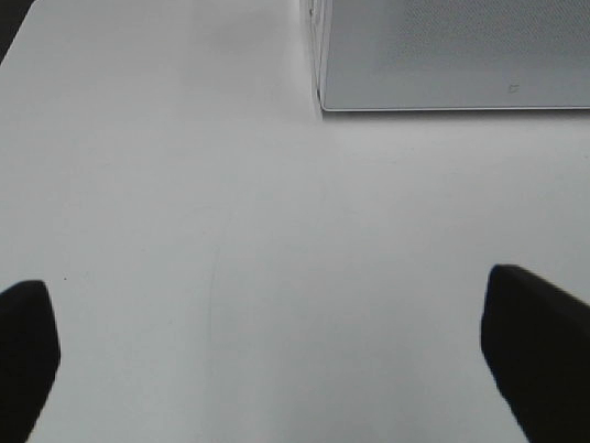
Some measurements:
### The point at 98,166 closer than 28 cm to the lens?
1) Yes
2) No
2

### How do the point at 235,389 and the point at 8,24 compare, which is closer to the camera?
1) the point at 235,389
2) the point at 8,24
1

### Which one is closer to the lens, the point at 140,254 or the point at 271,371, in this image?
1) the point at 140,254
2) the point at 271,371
2

